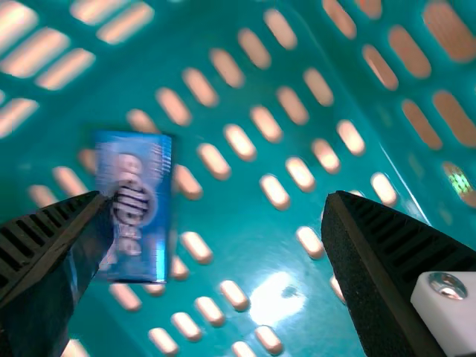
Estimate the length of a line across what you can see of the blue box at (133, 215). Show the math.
Real span: about 8.0 cm
Edges: (133, 132), (133, 281)
Span in pixels = 281 - 132 = 149 px
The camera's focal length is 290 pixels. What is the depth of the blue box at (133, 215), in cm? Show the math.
Distance = focal length * real span / span in pixels = 290 * 8.0 / 149 = 15.6 cm
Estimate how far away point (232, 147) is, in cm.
16.7
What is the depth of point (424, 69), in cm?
11.6
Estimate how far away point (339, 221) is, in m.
0.100
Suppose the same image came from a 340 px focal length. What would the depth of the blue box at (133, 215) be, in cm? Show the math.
Distance = focal length * real span / span in pixels = 340 * 8.0 / 149 = 18.3 cm
